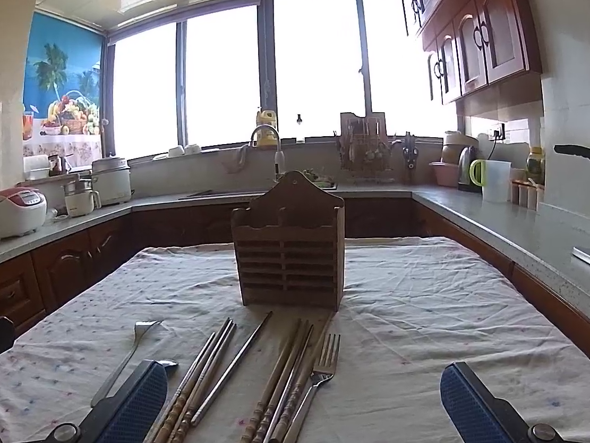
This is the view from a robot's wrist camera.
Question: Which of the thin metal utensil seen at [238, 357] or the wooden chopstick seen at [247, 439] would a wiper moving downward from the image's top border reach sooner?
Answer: the thin metal utensil

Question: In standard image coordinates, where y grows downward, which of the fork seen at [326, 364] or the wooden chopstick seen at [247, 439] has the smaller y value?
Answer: the fork

